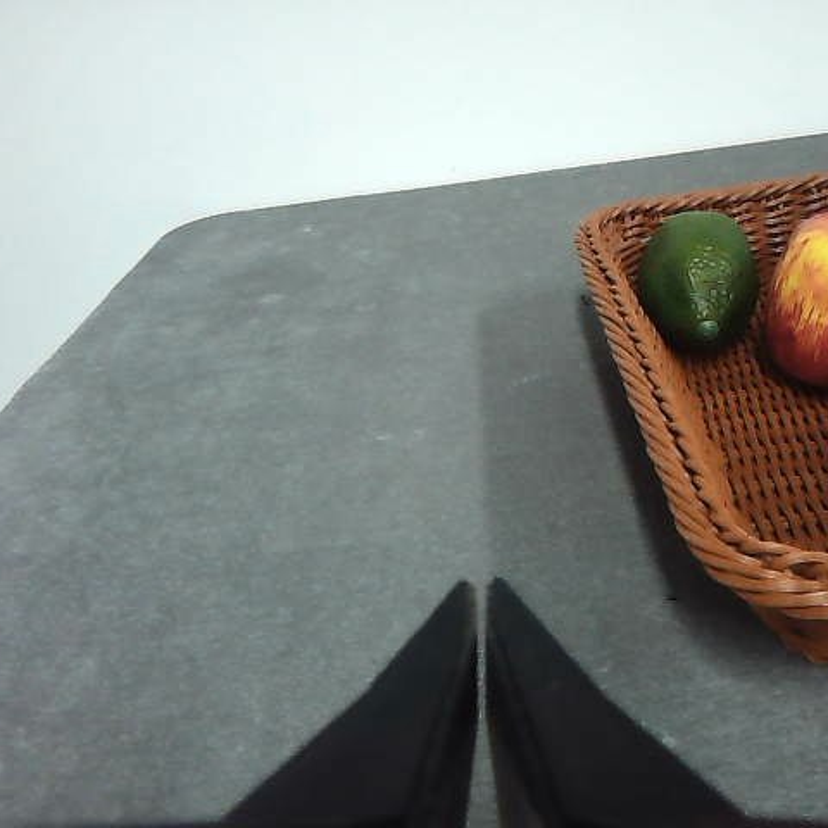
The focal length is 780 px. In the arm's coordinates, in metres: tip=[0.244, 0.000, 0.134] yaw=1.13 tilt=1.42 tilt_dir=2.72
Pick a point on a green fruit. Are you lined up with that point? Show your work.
Green fruit: at (697, 276)
Where the gripper would land if it went straight down: below the picture
Error right in the picture ≈ 0.092 m
Error up in the picture ≈ 0.246 m
Picture right, in the arm's axes = (cos(yaw), sin(yaw)) = (cos(1.13), sin(1.13)) = (0.427, 0.904)
Picture up, in the arm's axes = (-sin(yaw), cos(yaw)) = (-0.904, 0.427)
Move = error right × picture right + error up × picture up = 0.092 × (0.427, 0.904) + 0.246 × (-0.904, 0.427) = (-0.183, 0.188) m
New position = tip + move = (0.244, 0.000) + (-0.183, 0.188) = (0.061, 0.188) m
Distance to move = √((-0.183)² + 0.188²) = 0.262 m
Lined up (within 0.02 m)? 0.262 ≥ 0.02, so no
